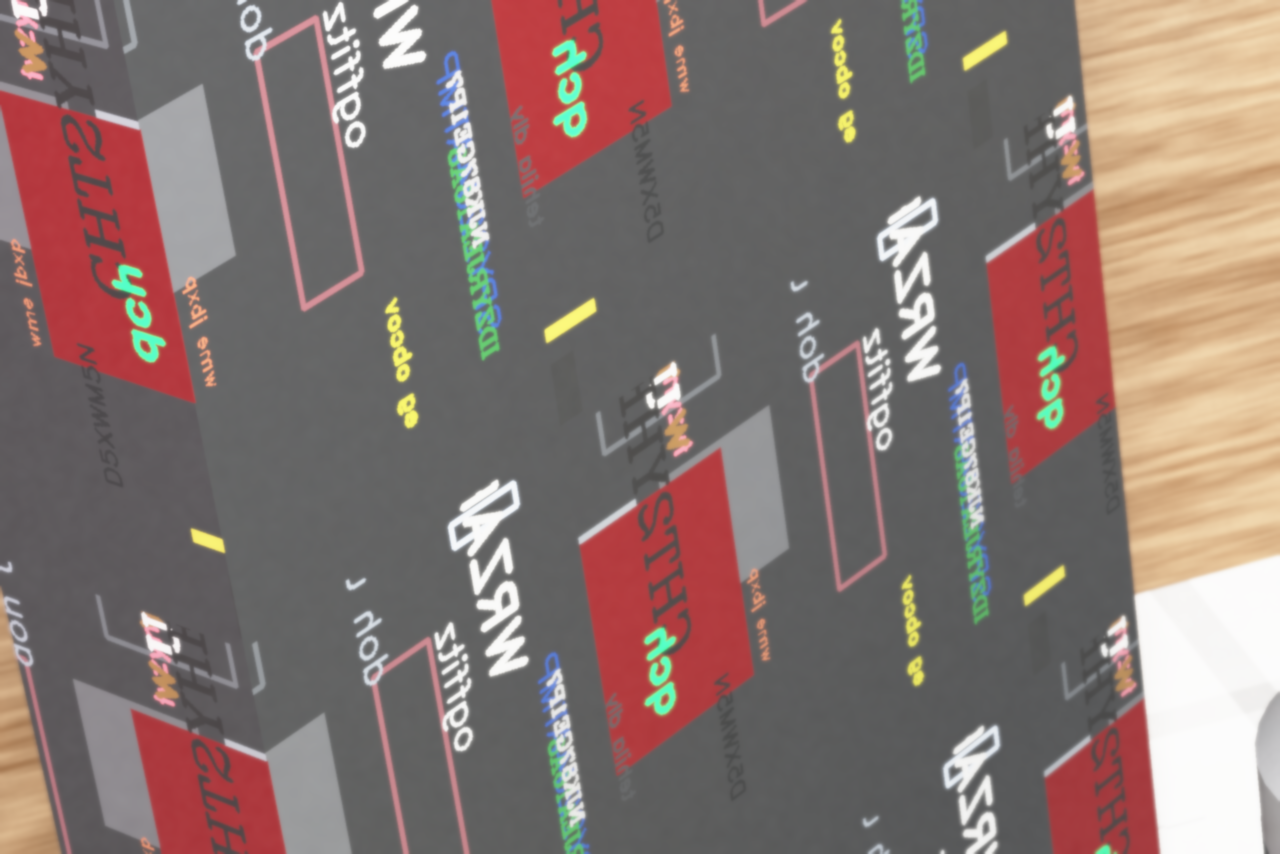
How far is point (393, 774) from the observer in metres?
0.716

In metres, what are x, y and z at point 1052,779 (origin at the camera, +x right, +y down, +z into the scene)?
(0.068, 0.058, 0.843)

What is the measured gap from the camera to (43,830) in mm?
1122

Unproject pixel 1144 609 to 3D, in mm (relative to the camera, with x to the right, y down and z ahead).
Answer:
(98, 36, 990)

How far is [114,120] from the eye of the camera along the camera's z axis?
2.137ft

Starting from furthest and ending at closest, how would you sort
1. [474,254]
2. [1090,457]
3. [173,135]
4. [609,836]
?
[1090,457]
[609,836]
[474,254]
[173,135]

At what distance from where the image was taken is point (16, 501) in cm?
70.8

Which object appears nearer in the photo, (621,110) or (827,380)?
(621,110)

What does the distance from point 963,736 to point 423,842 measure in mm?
127

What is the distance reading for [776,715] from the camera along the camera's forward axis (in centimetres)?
78.1

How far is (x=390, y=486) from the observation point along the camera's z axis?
0.701m

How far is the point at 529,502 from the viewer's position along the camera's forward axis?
724mm

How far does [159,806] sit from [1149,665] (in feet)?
0.992

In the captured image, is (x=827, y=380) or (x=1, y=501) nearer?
(x=1, y=501)

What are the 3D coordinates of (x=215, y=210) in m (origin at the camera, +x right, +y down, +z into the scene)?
(-0.055, -0.028, 0.663)

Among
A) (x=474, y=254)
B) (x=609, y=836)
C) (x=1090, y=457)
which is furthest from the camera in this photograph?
(x=1090, y=457)

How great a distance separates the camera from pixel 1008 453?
2.662 feet

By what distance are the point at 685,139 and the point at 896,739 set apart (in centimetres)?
12.3

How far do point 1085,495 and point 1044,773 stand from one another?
48mm

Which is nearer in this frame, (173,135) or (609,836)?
(173,135)

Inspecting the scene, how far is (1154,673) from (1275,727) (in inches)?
8.10

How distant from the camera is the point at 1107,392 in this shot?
0.828 m

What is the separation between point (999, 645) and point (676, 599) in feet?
0.281
